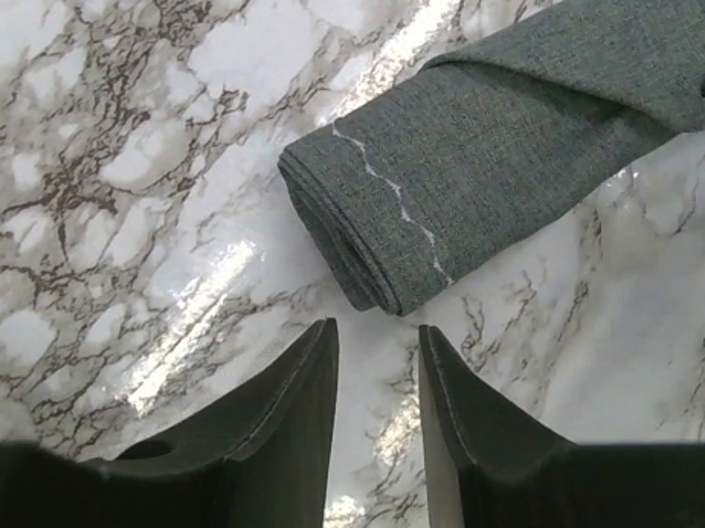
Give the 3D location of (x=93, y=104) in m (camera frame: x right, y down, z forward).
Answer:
(-0.108, -0.067, 0.258)

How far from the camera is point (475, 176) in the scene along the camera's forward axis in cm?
23.6

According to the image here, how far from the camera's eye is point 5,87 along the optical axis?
255mm

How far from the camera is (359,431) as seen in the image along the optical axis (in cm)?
27.0

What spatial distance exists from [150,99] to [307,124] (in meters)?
0.07

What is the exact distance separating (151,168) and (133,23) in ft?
0.20

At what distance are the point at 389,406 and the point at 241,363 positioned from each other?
0.225 ft

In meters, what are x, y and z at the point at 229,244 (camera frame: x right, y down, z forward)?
(-0.053, -0.008, 0.264)

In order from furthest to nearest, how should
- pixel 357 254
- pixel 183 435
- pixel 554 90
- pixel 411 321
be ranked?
1. pixel 411 321
2. pixel 554 90
3. pixel 357 254
4. pixel 183 435

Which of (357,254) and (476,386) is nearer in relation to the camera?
(476,386)

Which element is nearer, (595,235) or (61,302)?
(61,302)

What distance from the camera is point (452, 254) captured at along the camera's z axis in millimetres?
232

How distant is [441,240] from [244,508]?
174mm

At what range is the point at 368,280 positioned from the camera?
23.3 centimetres

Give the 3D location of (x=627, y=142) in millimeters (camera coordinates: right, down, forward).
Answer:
(122, -54, 256)

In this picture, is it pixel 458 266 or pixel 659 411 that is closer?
pixel 458 266

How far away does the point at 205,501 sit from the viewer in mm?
53

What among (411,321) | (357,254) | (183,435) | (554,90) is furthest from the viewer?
(411,321)

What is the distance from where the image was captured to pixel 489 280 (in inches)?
10.88

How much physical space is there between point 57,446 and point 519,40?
259mm

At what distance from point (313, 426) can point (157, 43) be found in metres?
0.21

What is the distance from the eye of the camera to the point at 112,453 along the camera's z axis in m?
0.26

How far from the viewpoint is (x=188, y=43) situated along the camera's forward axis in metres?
0.26
